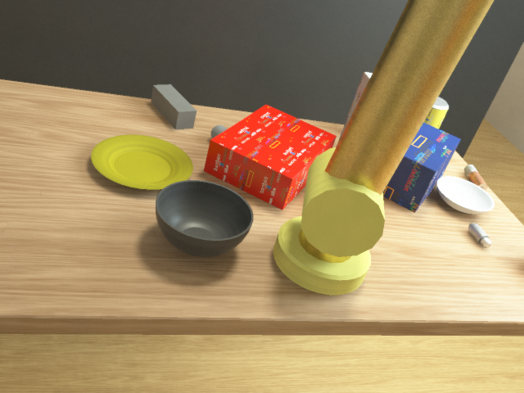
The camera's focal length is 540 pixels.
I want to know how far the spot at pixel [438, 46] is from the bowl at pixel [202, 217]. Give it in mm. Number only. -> 385
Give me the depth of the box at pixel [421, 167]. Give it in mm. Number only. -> 900
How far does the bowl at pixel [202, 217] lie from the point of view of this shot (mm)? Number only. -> 764
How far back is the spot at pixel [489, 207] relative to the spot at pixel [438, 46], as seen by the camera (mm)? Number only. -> 432
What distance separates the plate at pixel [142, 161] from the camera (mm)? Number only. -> 855
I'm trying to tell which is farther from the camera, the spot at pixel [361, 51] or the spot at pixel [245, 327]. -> spot at pixel [361, 51]
